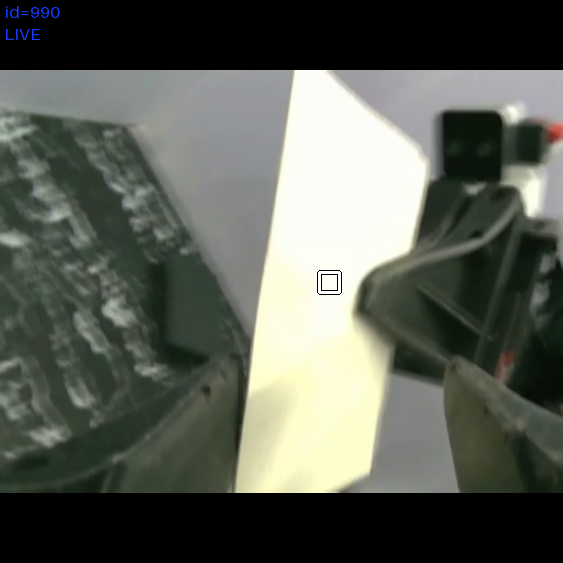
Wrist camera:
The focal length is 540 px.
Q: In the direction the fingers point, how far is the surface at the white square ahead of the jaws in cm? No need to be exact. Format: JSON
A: {"result_cm": 3}
